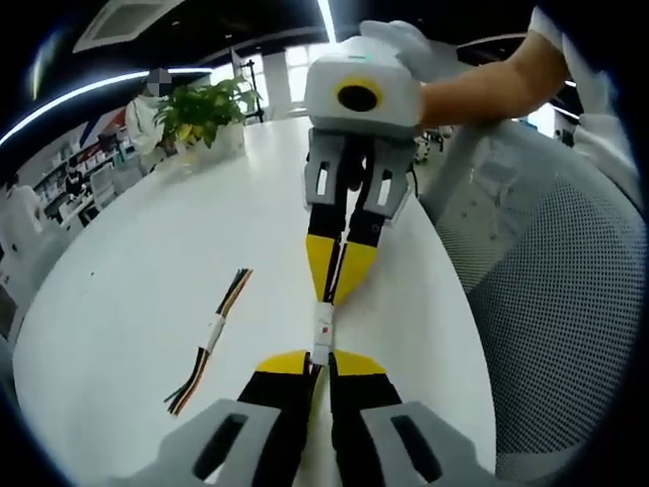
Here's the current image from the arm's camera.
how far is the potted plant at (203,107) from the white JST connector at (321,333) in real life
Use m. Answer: 0.715 m
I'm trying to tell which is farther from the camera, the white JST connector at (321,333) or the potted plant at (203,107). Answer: the potted plant
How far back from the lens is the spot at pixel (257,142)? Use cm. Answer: 80.2 cm
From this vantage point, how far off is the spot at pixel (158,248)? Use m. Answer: 0.270 m
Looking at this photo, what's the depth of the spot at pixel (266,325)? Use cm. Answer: 16.5 cm
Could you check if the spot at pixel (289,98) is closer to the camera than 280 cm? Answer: no
